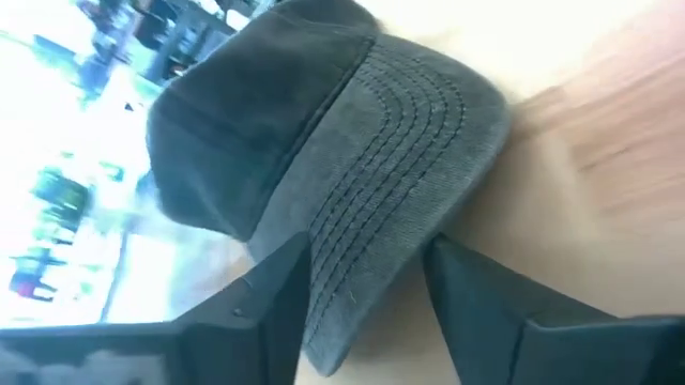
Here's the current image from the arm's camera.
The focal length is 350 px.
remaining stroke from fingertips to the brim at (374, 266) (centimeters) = 0.7
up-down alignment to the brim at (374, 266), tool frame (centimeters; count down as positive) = +0.9
